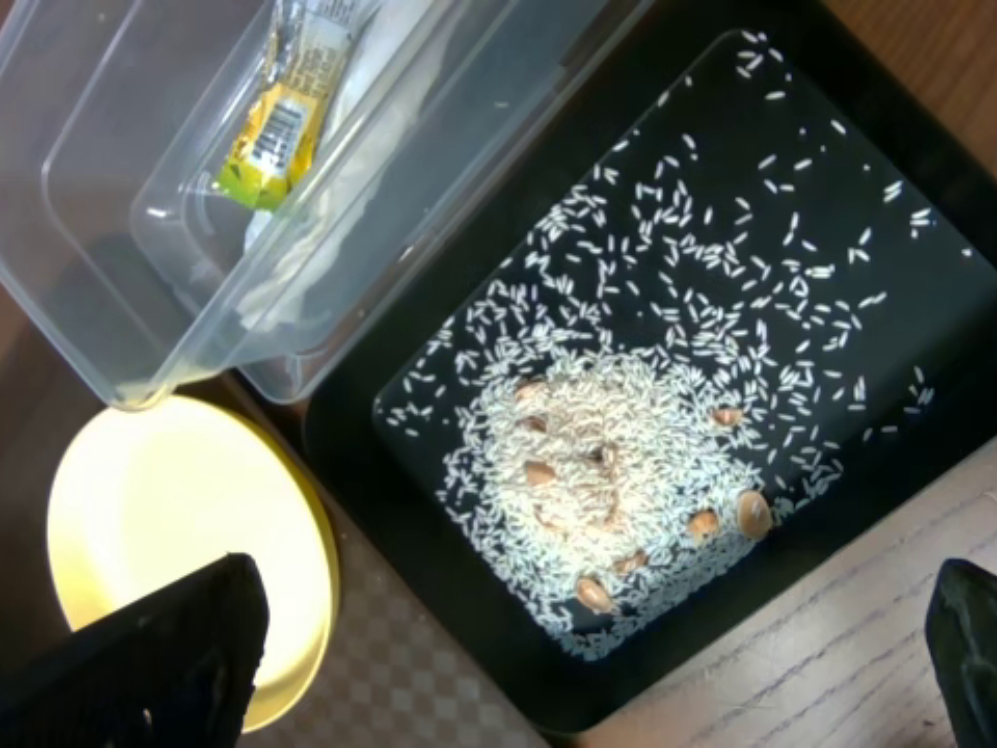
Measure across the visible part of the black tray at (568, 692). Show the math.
True span ~ 29.4 cm
Opposite edges: (440, 618), (935, 123)
Span in the image = sqrt((935 - 440)**2 + (618 - 123)**2) = 700 px
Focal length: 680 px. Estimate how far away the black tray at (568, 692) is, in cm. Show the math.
Depth = focal length * true span / span in the image = 680 * 29.4 / 700 = 28.6 cm
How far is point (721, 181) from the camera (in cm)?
27.2
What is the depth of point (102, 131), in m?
0.280
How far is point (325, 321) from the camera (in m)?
0.321
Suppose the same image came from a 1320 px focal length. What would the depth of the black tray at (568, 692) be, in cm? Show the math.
Depth = focal length * true span / span in the image = 1320 * 29.4 / 700 = 55.4 cm
